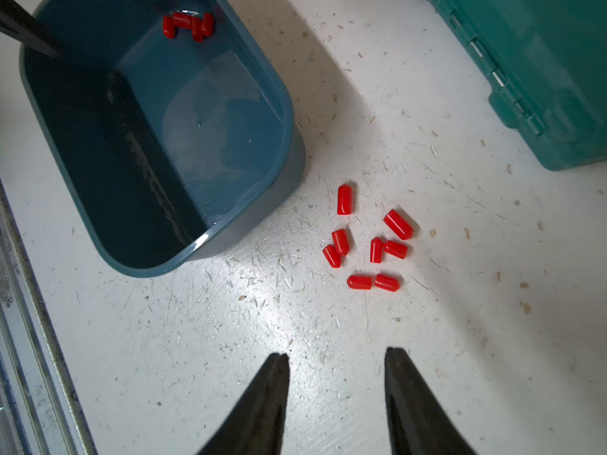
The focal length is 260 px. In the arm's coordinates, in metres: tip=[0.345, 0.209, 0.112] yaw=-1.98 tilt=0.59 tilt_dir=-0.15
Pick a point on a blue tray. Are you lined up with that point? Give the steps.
Blue tray: at (175, 139)
Spot straight below the gripper: (354, 307)
Offset right in the picture ≈ -0.172 m
Offset up in the picture ≈ 0.139 m
Picture right, in the arm's axes = (cos(yaw), sin(yaw)) = (cos(-1.98), sin(-1.98)) = (-0.398, -0.917)
Picture up, in the arm's axes = (-sin(yaw), cos(yaw)) = (0.917, -0.398)
Move = offset right × picture right + offset up × picture up = -0.172 × (-0.398, -0.917) + 0.139 × (0.917, -0.398) = (0.196, 0.102) m
Target = tip + move = (0.345, 0.209) + (0.196, 0.102) = (0.541, 0.311) m
Length of the move = √(0.196² + 0.102²) = 0.221 m
Lined up (within 0.02 m)? 0.221 ≥ 0.02, so no
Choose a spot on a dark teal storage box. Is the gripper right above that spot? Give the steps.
Dark teal storage box: at (584, 67)
Spot straight below the gripper: (354, 307)
Offset right in the picture ≈ 0.128 m
Offset up in the picture ≈ 0.134 m
Picture right, in the arm's axes = (cos(yaw), sin(yaw)) = (cos(-1.98), sin(-1.98)) = (-0.398, -0.917)
Picture up, in the arm's axes = (-sin(yaw), cos(yaw)) = (0.917, -0.398)
Move = offset right × picture right + offset up × picture up = 0.128 × (-0.398, -0.917) + 0.134 × (0.917, -0.398) = (0.072, -0.171) m
Target = tip + move = (0.345, 0.209) + (0.072, -0.171) = (0.417, 0.038) m
Length of the move = √(0.072² + (-0.171)²) = 0.186 m
Lined up (within 0.02 m)? 0.186 ≥ 0.02, so no
